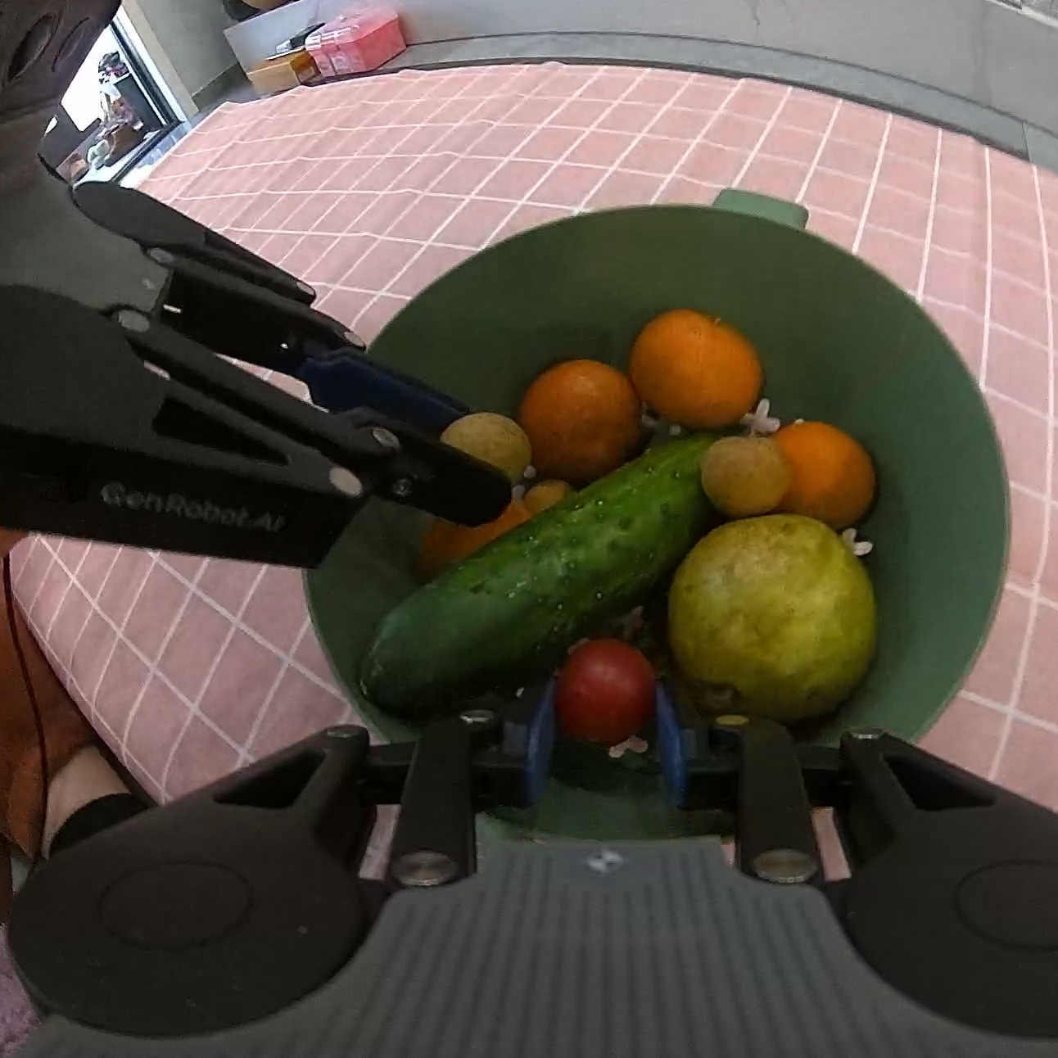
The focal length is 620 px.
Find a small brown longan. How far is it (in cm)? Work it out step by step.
Location: (746, 477)
Edges: (701, 481), (791, 472)
Size in pixels = sqrt((791 - 701)^2 + (481 - 472)^2) = 90 px
Physical size: about 2.6 cm
Depth = focal length * physical size / size in pixels = 620 * 2.6 / 90 = 17.9 cm
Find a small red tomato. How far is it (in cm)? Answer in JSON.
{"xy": [604, 690], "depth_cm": 13.5}
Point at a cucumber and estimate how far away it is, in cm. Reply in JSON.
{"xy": [542, 571], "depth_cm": 14.9}
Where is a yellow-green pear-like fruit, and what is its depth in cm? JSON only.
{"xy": [770, 617], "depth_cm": 14.3}
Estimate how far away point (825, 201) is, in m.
0.286
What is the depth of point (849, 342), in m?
0.187
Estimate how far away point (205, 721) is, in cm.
21.7
